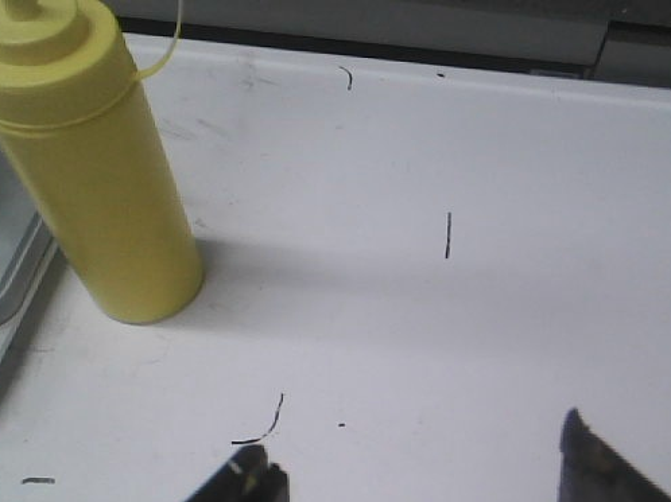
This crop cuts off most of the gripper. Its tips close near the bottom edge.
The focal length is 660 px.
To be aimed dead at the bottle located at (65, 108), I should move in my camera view up.
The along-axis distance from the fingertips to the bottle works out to 6.4in.
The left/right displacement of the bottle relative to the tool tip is 5.2in to the left.
